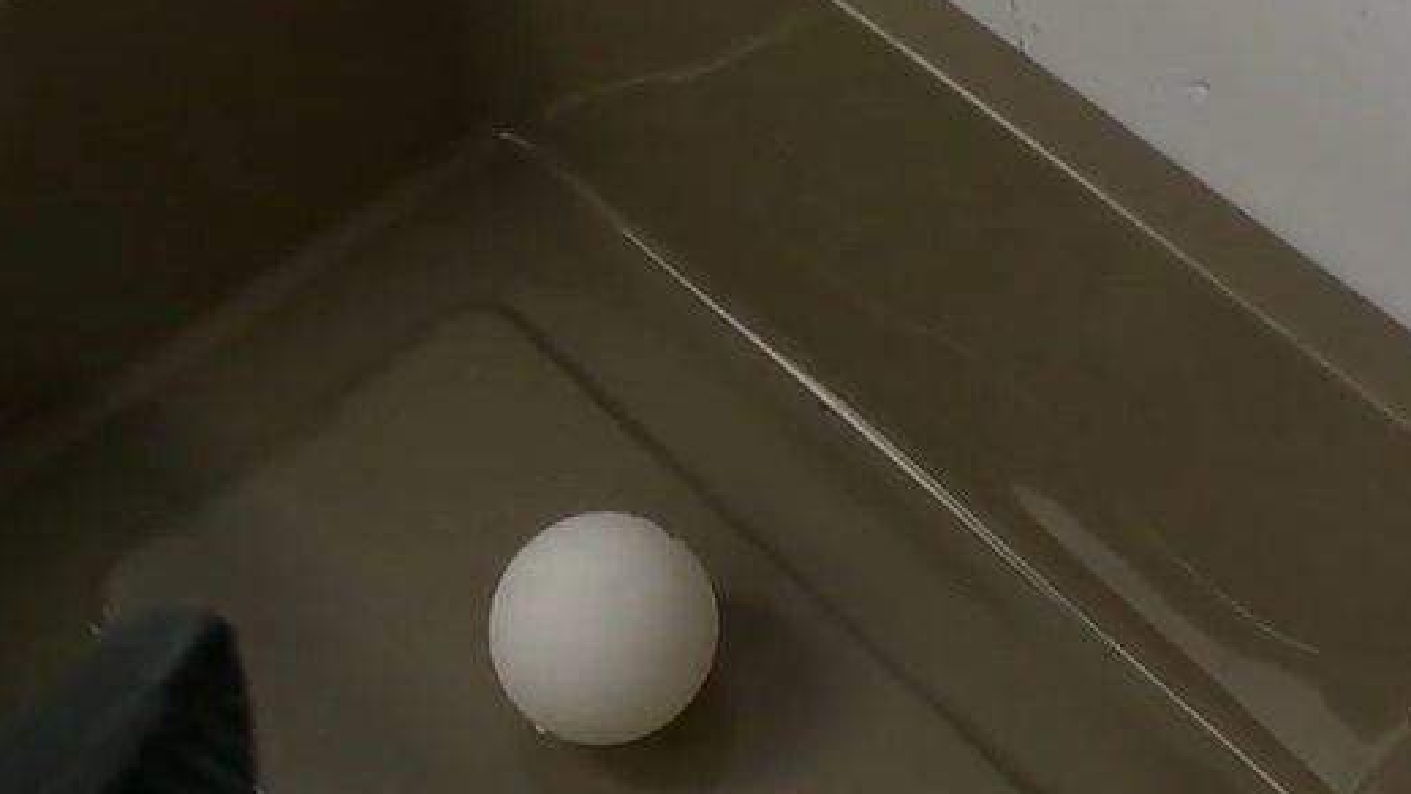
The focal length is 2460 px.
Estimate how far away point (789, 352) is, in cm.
49.7
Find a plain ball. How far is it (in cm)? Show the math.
Pixel: (599, 624)
Edge pixels: (603, 512), (603, 743)
Size in the image = 743 - 512 = 231 px
Physical size: about 3.9 cm
Distance = focal length * physical size / size in the image = 2460 * 3.9 / 231 = 41.5 cm
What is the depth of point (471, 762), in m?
0.444
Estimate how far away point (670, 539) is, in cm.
44.2
